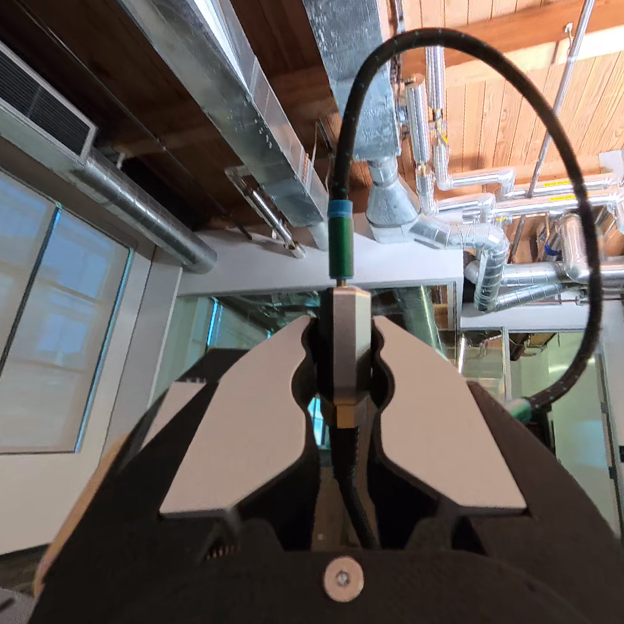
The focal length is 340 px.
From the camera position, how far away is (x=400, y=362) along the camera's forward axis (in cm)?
9.8

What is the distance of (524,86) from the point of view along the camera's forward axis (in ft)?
0.492

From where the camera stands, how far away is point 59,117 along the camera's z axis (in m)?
2.393

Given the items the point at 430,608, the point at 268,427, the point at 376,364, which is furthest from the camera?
the point at 376,364

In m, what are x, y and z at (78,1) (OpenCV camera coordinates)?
(-1.365, -1.830, 2.390)

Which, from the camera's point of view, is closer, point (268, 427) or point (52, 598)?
point (52, 598)

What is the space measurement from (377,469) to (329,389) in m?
0.047

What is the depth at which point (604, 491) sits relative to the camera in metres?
2.962

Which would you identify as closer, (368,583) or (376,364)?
(368,583)

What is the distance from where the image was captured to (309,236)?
3.531m

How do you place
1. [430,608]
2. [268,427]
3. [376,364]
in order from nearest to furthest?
[430,608] → [268,427] → [376,364]

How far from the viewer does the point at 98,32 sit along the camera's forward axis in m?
2.541

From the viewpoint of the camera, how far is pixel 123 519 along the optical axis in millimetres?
63

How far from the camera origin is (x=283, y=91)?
2495 millimetres

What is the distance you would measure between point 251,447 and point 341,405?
0.047 metres

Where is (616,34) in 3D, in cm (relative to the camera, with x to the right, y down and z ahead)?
(156.4, -140.6, 171.8)

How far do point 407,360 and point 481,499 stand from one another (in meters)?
0.045

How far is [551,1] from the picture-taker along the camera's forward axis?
6.260 feet

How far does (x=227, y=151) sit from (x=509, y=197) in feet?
8.073

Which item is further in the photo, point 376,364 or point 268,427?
point 376,364

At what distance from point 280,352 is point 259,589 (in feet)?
0.215

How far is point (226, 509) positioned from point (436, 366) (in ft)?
0.214

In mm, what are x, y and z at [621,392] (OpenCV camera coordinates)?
(3066, 805, 3025)
